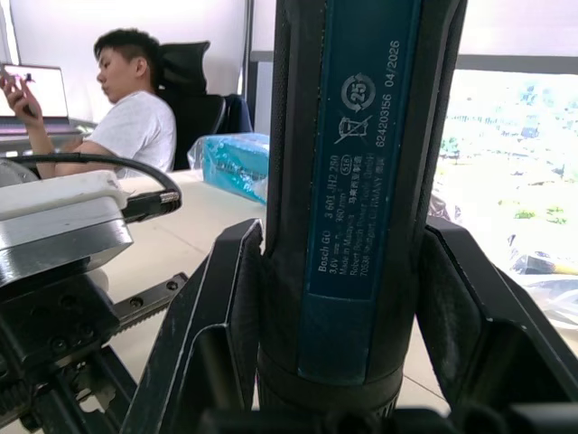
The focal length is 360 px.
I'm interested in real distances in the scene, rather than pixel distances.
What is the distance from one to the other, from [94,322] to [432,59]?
0.430 ft

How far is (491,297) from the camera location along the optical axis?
6.0 centimetres

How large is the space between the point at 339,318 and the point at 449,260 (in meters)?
0.025

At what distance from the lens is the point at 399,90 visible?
0.201 ft

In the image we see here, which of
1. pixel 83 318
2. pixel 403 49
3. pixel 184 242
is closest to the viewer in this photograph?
pixel 403 49

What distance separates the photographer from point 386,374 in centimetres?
8.3

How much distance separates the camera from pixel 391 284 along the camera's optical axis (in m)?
0.072

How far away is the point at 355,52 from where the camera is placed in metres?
0.061

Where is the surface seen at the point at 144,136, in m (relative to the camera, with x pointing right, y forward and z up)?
(-0.377, 0.918, 0.206)

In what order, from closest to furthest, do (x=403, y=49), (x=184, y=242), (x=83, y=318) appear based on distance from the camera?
(x=403, y=49)
(x=83, y=318)
(x=184, y=242)

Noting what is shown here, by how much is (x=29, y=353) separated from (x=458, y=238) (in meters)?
0.131

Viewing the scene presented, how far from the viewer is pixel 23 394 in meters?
0.117

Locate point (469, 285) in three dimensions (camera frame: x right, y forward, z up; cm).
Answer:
(3.2, 6.2, -1.2)

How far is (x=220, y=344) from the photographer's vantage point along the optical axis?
2.36 inches

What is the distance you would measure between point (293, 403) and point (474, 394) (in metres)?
0.042

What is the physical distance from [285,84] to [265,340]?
5.8 cm

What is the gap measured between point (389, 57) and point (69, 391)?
0.141 metres

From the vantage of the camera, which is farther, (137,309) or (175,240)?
(175,240)

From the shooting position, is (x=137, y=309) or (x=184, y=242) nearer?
(x=137, y=309)

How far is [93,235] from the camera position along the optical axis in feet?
0.356

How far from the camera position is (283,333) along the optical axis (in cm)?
8.0

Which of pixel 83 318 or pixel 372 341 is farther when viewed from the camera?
pixel 83 318

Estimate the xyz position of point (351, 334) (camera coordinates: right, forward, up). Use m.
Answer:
(0.013, 0.075, -0.026)
